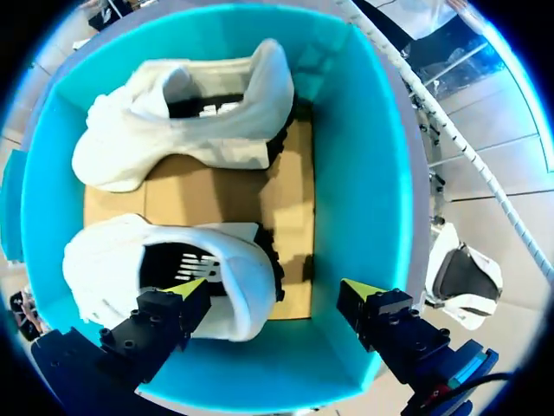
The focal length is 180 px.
(1) Estimate the camera's range to the spot at (172, 178). I need it in inches. Number only.
Solution: 7.6
(2) Need depth of the spot at (370, 258) from the camera. I need it in inches. Number only.
Solution: 4.0
(3) the depth at the spot at (189, 293) in inches? Number only.
Solution: 3.1
